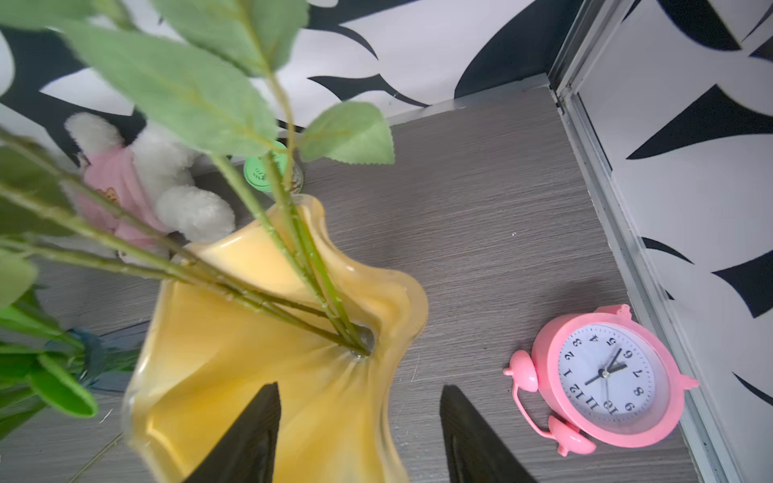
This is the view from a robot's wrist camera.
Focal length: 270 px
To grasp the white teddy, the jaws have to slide left.
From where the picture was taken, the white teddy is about 13.7 inches away.
